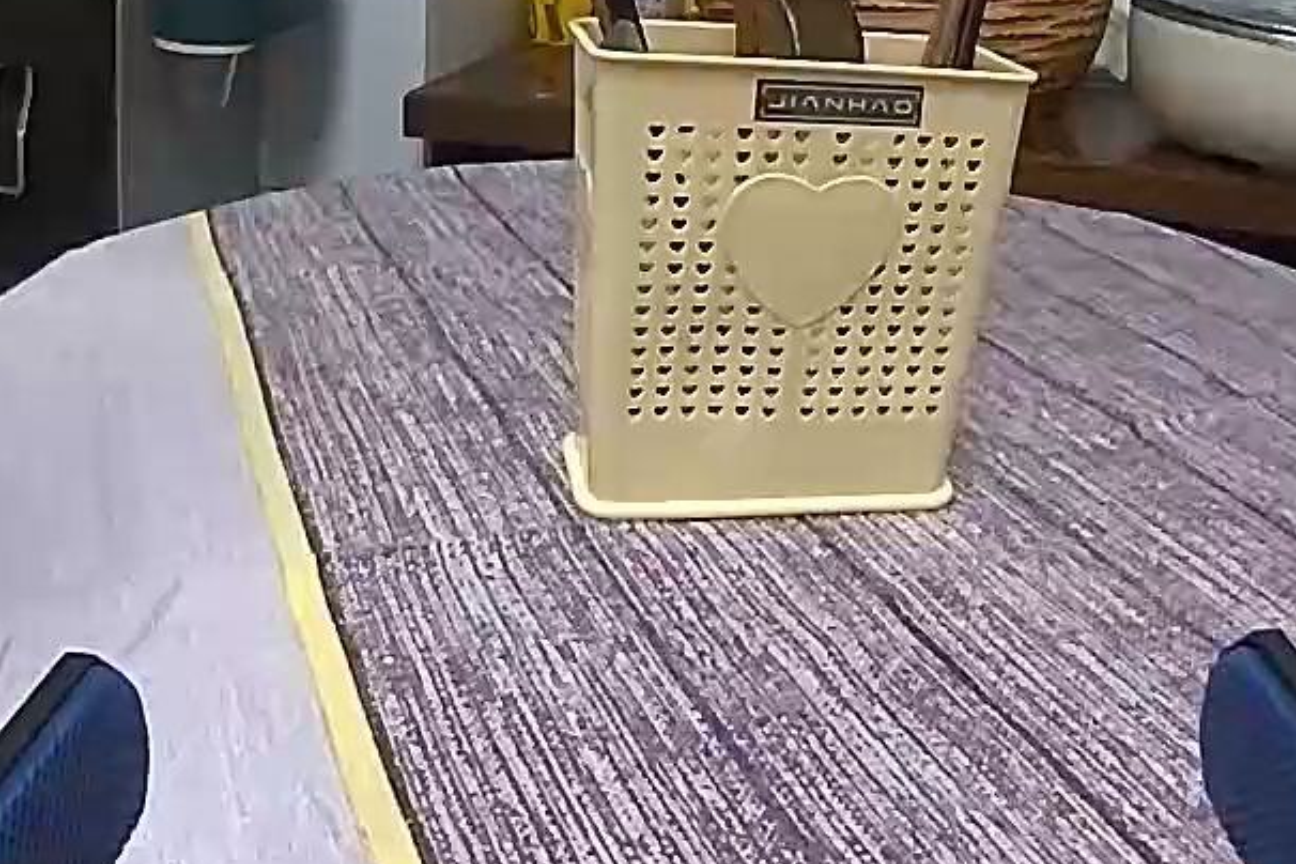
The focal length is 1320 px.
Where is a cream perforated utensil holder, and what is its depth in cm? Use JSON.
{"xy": [777, 225], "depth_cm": 40.2}
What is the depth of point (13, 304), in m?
0.55
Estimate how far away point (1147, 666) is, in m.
0.36
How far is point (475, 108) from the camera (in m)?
1.06
